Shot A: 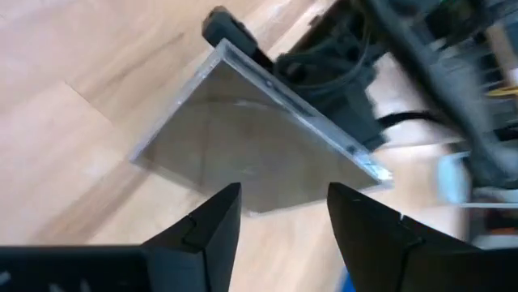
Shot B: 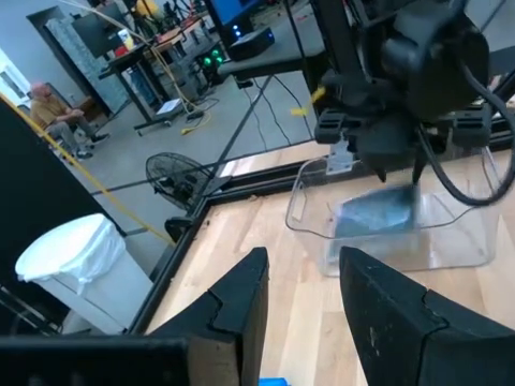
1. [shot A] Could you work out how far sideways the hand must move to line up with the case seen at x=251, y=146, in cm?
Left by 1.6 cm.
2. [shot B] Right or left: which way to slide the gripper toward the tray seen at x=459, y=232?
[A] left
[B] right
[B] right
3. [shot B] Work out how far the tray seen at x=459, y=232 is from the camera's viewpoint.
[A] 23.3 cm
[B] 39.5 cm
[B] 39.5 cm
